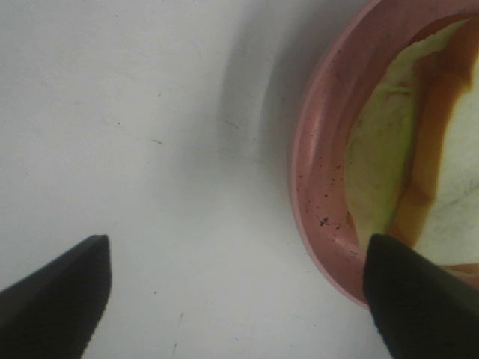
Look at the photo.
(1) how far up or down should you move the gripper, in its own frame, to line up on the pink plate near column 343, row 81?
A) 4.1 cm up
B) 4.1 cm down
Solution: A
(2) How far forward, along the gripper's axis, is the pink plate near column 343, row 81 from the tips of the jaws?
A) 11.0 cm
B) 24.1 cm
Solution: A
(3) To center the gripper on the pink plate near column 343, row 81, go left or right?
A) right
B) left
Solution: A
